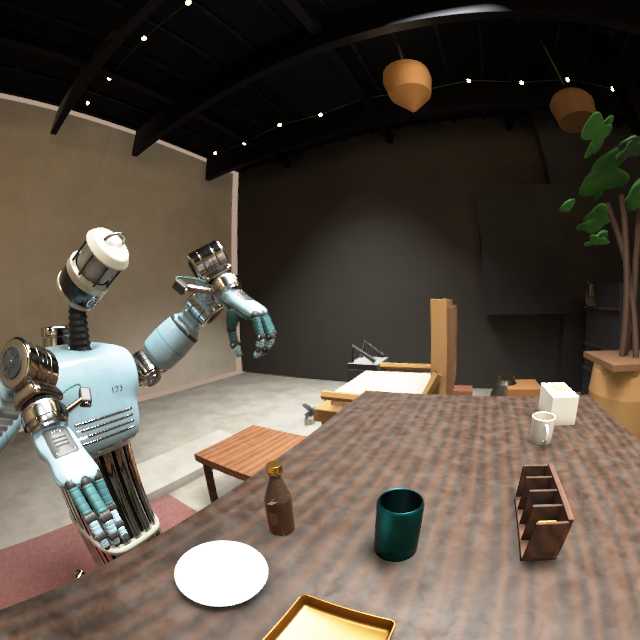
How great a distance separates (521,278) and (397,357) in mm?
2197

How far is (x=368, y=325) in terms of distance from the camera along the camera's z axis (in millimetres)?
4706

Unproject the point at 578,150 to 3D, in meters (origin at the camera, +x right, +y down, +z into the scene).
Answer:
(3.770, -2.472, 2.718)

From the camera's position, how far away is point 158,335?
0.794 meters

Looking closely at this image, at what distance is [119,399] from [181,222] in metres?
4.980

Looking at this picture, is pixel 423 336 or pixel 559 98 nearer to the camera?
pixel 559 98

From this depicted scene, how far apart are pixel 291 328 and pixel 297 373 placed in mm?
822

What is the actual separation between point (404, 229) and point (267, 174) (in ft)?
9.852

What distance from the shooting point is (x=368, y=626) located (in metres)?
0.285

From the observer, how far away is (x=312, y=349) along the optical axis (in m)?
5.200

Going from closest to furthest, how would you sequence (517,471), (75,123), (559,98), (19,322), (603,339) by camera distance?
1. (517,471)
2. (559,98)
3. (603,339)
4. (19,322)
5. (75,123)

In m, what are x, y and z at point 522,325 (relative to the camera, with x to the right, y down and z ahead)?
(2.879, 0.078, 3.607)

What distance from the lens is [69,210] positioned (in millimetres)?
2926

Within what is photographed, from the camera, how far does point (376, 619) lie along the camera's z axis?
11.14 inches

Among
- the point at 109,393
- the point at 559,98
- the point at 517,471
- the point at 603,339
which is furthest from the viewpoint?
the point at 603,339

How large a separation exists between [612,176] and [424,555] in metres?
2.921

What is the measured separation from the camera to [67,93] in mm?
1996

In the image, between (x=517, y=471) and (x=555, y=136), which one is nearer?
(x=517, y=471)

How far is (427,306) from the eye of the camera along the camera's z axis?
4.258 meters

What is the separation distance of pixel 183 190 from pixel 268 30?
11.103ft

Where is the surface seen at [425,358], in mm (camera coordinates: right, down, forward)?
(1588, 579, 4311)

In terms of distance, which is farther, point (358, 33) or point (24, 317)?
point (24, 317)

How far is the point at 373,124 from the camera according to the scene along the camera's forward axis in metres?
3.411
